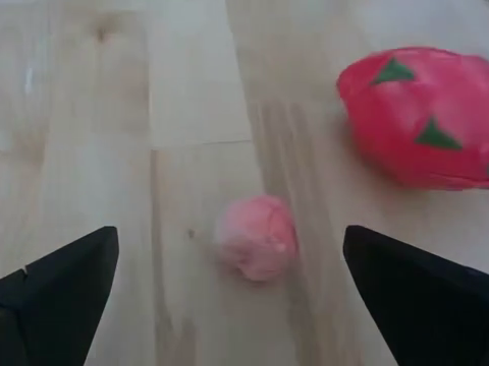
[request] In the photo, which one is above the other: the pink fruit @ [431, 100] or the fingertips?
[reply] the pink fruit @ [431, 100]
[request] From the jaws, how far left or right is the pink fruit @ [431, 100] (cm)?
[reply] right 6.5
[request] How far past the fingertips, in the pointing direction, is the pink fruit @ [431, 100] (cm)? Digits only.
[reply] 1.5
